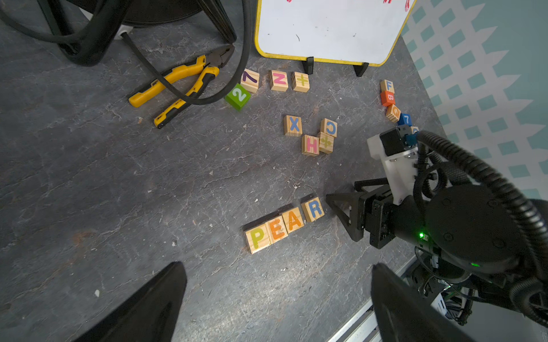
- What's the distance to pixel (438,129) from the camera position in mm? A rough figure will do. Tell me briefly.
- It's 543 millimetres away.
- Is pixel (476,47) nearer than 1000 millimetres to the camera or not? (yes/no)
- yes
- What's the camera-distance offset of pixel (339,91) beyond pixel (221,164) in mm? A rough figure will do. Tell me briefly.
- Pixel (339,91) is 132 millimetres farther back.
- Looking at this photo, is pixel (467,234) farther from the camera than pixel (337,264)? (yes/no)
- no
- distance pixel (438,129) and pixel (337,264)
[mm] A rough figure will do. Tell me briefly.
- Close to 491 millimetres.
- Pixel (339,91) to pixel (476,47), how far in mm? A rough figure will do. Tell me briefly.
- Close to 406 millimetres.
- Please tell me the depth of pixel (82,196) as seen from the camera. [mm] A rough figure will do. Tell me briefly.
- Maybe 212 millimetres.
